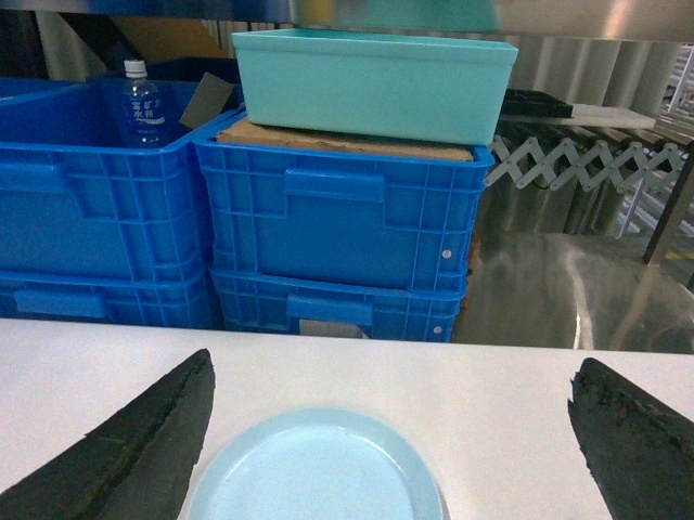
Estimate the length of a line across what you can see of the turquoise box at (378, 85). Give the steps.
Real span ≈ 30.1 cm
Edges: (240, 76), (504, 94)
Apparent span = √((504 − 240)² + (94 − 76)²) = 265 px
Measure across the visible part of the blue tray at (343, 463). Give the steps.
Real span ≈ 17.6 cm
Edges: (209, 463), (424, 463)
Apparent span = 424 − 209 = 215 px
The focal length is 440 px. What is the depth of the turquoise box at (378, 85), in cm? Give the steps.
Distance from the camera = focal length × real span ÷ apparent span = 440 × 30.1 ÷ 265 = 50.0 cm
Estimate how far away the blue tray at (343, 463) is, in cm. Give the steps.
Distance from the camera = focal length × real span ÷ apparent span = 440 × 17.6 ÷ 215 = 36.0 cm
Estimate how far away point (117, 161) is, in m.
0.43
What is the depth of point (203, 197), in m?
0.52
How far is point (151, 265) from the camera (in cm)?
48.4
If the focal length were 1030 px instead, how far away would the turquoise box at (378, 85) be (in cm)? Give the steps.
Distance from the camera = focal length × real span ÷ apparent span = 1030 × 30.1 ÷ 265 = 117.0 cm
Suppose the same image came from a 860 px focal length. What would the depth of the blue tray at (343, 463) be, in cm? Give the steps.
Distance from the camera = focal length × real span ÷ apparent span = 860 × 17.6 ÷ 215 = 70.4 cm
